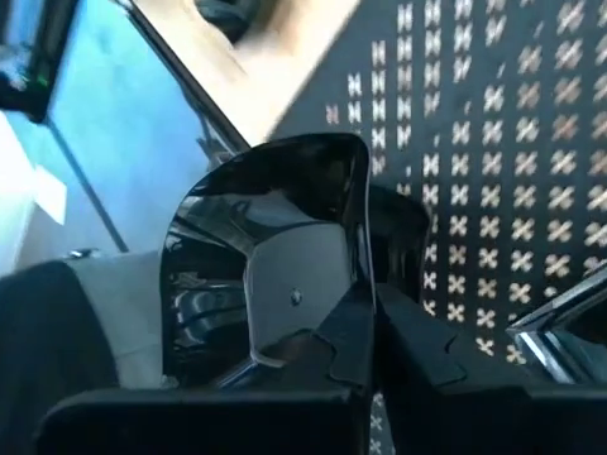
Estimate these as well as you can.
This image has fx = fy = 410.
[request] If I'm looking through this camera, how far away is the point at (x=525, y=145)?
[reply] About 13.1 cm
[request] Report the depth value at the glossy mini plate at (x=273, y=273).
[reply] About 14.0 cm
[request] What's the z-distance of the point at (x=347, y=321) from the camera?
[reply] About 8.0 cm
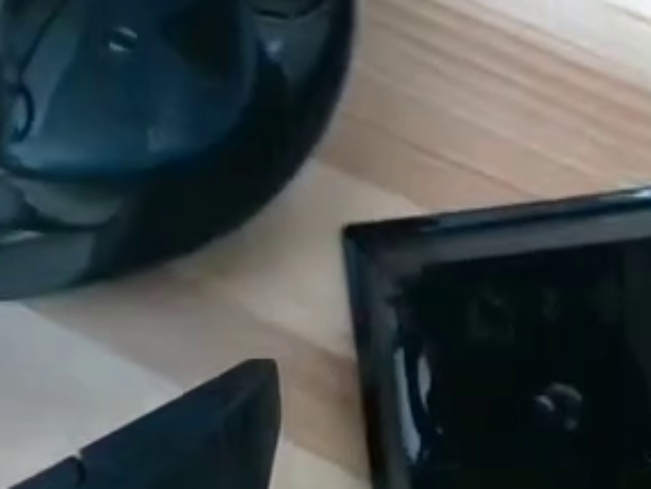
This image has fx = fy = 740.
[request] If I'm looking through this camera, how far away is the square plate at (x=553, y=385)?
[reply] About 11.3 cm
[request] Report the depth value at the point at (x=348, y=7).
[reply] About 10.3 cm
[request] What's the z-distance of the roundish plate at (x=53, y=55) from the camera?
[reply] About 10.3 cm
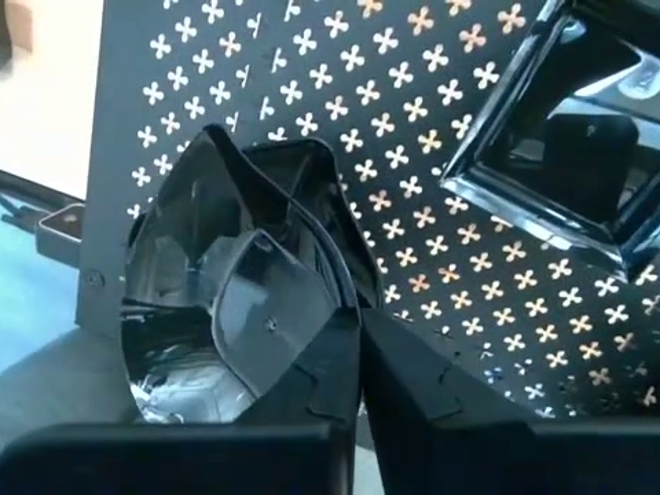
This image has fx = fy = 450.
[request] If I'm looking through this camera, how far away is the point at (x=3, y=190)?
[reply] About 36.9 cm
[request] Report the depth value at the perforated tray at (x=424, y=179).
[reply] About 14.7 cm
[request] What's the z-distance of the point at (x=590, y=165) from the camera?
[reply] About 12.6 cm
